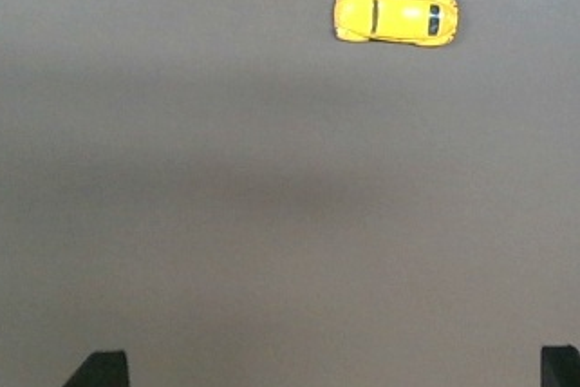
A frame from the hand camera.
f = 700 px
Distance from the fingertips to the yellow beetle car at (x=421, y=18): 0.430 m.
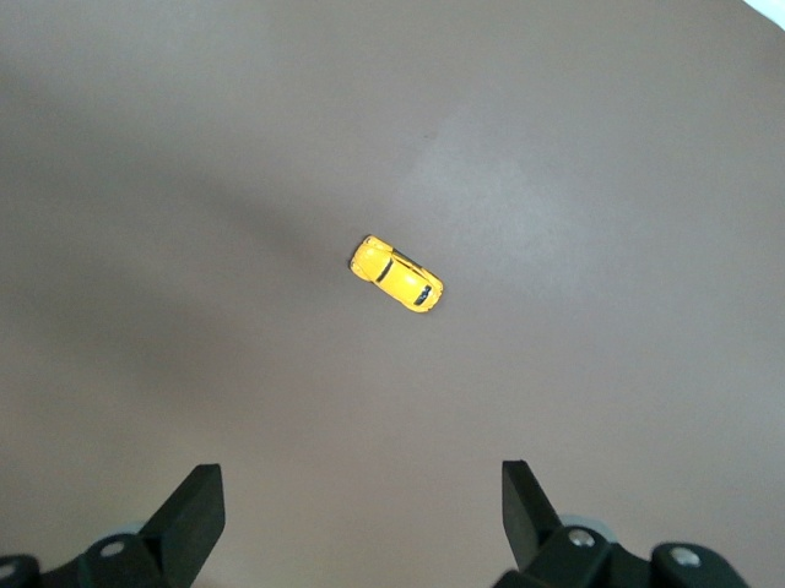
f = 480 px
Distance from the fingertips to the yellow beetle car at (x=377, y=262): 0.345 m.
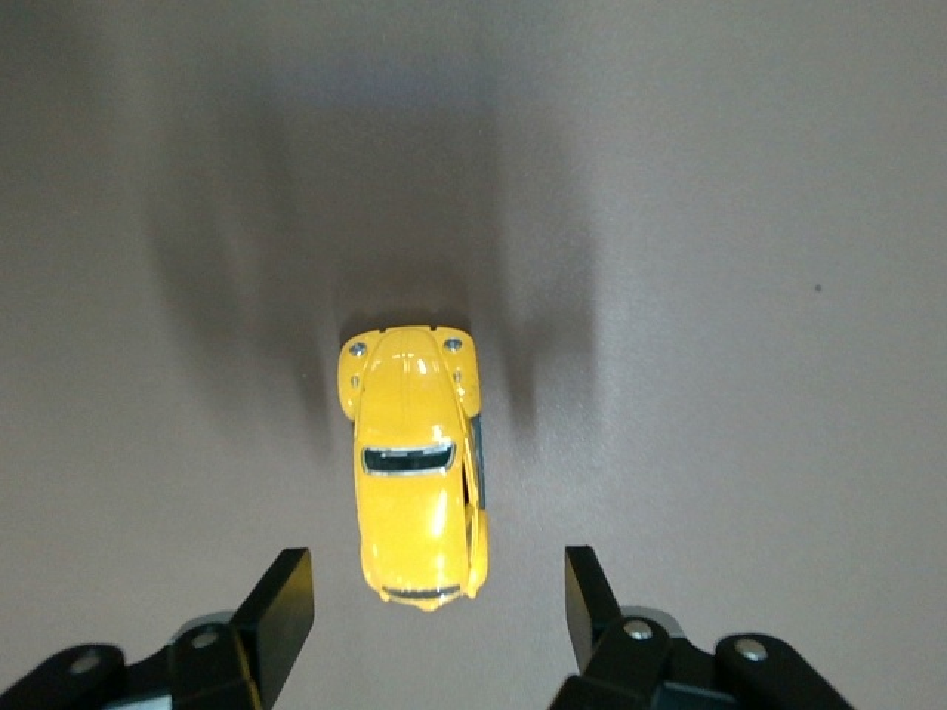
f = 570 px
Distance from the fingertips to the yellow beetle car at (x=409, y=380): 0.054 m.
